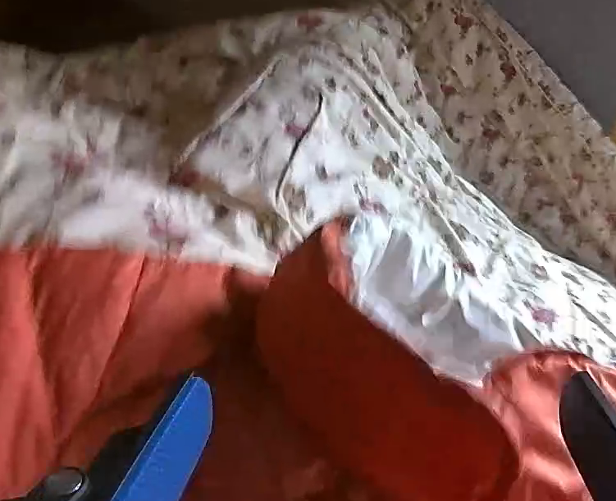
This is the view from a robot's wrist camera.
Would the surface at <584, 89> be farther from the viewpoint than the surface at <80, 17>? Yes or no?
No.
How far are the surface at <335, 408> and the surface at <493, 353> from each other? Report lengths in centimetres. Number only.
8.6
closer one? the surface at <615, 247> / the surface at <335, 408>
surface at <335, 408>
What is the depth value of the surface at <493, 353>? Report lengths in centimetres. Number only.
22.5
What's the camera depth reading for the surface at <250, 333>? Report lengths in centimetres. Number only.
22.8
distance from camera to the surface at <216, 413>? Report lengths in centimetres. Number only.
20.7
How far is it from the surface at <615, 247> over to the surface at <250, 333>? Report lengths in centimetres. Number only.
71.4
